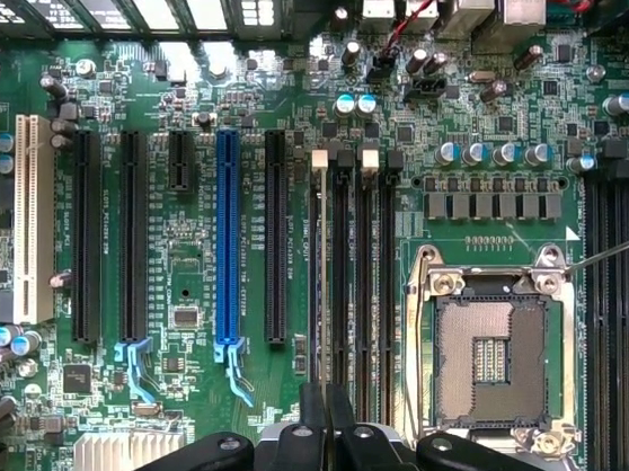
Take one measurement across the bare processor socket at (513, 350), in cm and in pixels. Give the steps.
True size ~ 7.8 cm
Edge pixels: (404, 352), (574, 350)
Size in the image = sqrt((574 - 404)**2 + (352 - 350)**2) = 170 px
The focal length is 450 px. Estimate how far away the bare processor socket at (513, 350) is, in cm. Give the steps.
Depth = focal length * true size / size in the image = 450 * 7.8 / 170 = 20.6 cm
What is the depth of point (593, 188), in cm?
19.6
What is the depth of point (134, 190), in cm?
19.1
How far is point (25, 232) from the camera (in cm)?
18.0
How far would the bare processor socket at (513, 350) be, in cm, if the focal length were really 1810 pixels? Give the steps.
Depth = focal length * true size / size in the image = 1810 * 7.8 / 170 = 83.0 cm
